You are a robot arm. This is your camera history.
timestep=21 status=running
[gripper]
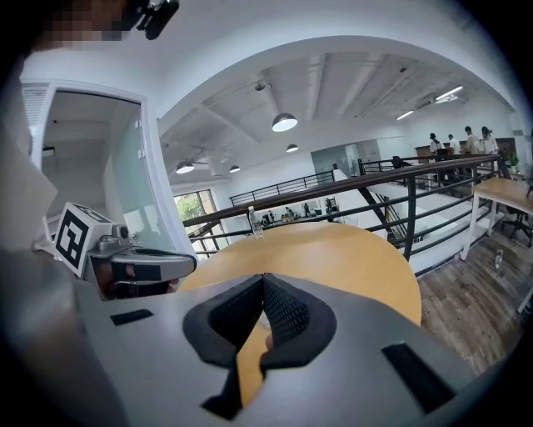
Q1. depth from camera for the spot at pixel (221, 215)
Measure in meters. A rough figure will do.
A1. 1.1

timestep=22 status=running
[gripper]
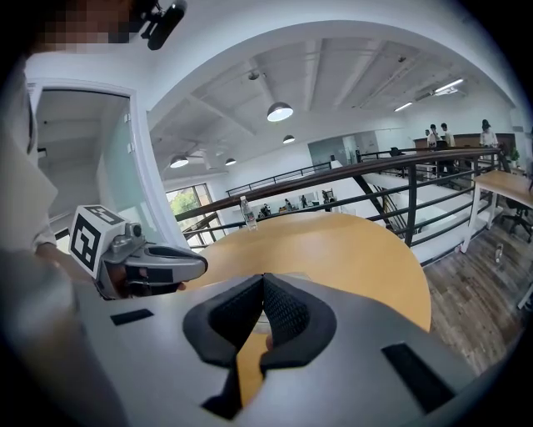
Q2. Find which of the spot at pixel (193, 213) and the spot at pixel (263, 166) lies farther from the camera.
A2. spot at pixel (263, 166)

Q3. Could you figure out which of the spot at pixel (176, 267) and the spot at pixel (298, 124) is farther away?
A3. spot at pixel (298, 124)

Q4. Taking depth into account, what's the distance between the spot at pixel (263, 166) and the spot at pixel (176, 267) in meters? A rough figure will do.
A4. 6.6

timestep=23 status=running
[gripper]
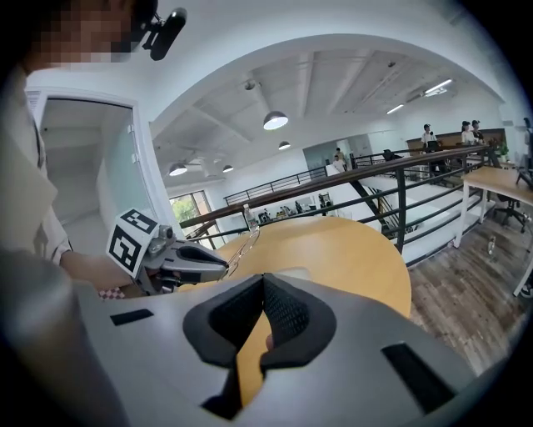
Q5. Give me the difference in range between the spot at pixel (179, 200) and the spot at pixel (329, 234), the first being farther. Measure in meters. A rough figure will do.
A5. 4.6

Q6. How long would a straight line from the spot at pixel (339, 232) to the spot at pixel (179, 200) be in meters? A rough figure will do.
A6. 6.4

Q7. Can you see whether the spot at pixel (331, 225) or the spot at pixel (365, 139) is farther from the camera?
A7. spot at pixel (365, 139)

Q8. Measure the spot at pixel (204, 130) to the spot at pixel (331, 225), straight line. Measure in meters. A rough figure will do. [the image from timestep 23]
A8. 4.8

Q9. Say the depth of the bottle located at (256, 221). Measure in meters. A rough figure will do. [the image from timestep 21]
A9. 0.8

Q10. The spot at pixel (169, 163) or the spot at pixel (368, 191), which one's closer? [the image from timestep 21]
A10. spot at pixel (169, 163)

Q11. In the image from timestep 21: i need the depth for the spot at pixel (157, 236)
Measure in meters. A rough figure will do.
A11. 1.0

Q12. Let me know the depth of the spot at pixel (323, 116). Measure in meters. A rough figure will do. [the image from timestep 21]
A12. 4.8

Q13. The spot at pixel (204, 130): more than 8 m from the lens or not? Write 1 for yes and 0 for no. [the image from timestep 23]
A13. 0

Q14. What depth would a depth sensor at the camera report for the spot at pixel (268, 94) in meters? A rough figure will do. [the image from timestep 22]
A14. 3.1

